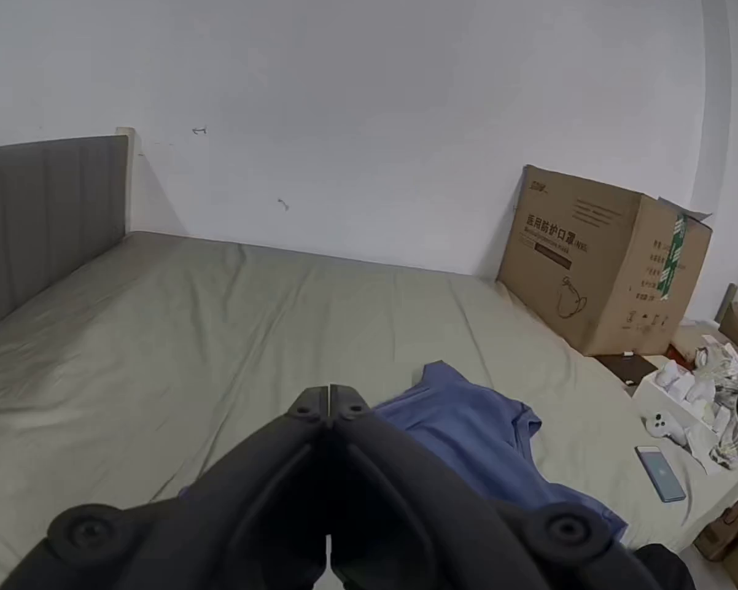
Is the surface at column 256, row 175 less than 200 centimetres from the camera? Yes
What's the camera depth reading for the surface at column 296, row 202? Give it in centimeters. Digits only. 117.4
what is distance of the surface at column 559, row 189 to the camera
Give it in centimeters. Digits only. 109.6
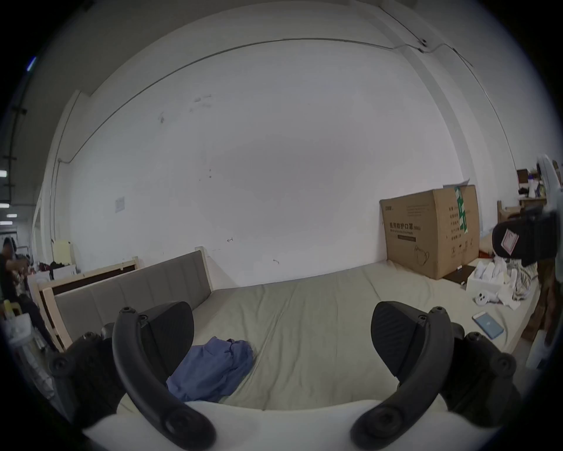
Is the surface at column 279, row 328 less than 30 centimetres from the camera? No
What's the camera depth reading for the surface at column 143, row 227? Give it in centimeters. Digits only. 130.5
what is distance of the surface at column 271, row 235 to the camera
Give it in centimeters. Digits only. 125.8
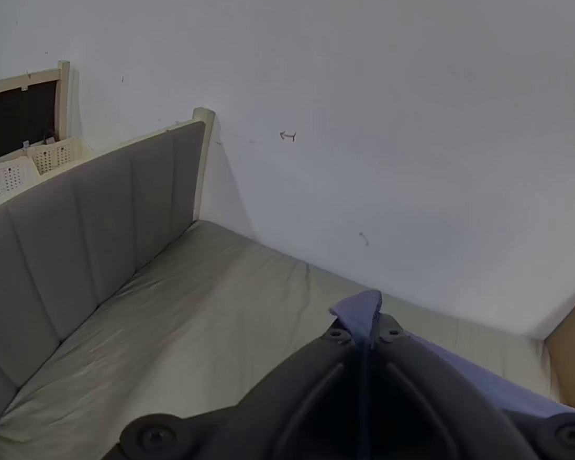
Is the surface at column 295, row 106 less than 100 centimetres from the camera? Yes
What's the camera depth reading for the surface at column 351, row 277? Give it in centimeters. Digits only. 101.0
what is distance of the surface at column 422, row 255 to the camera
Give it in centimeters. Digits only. 88.3
